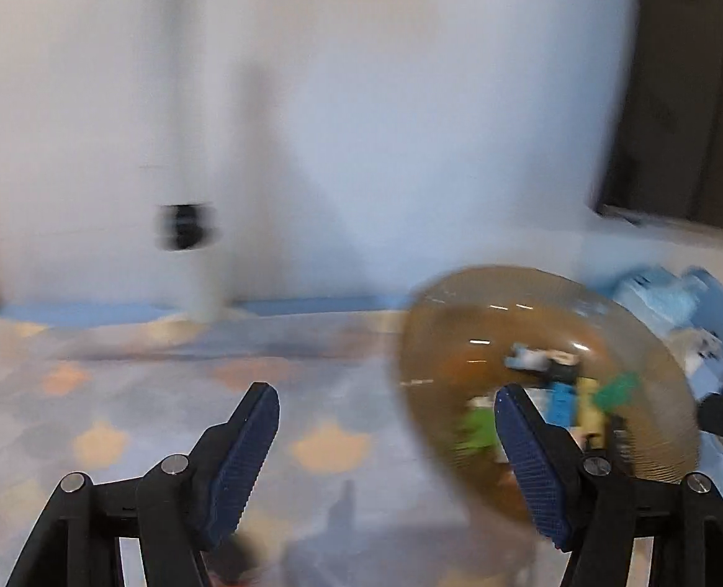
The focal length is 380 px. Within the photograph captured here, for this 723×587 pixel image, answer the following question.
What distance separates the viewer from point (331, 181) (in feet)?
1.14

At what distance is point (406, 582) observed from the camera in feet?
0.62

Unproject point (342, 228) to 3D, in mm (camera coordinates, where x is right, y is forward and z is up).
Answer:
(-19, 376, 64)

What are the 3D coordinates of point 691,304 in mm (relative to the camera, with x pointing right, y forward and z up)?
(477, 401, -18)

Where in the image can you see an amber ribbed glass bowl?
(450, 309)

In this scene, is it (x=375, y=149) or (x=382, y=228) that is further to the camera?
(x=382, y=228)

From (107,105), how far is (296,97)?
180 millimetres

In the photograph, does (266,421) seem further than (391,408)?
No

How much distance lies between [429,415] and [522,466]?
0.583 ft

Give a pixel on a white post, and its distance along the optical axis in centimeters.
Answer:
[195,123], 29.2 centimeters

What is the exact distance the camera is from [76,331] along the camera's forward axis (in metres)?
0.29

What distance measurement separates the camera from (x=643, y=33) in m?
0.20

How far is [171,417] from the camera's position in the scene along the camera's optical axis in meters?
0.26

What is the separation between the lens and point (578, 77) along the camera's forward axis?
306mm

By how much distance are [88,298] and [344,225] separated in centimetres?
31.2

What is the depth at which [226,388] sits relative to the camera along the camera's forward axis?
0.935ft

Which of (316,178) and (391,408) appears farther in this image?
(316,178)

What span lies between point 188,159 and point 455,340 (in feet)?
0.97

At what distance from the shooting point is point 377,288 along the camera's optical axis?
0.42 m
